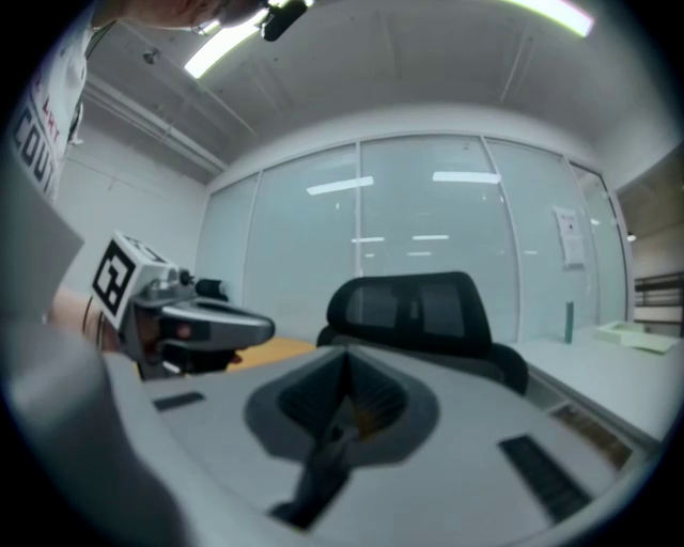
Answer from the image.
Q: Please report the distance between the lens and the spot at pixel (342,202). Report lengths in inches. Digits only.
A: 45.0
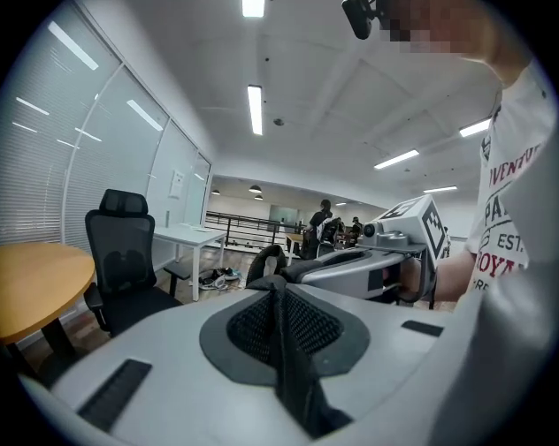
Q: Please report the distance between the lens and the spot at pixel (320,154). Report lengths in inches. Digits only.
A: 141.9
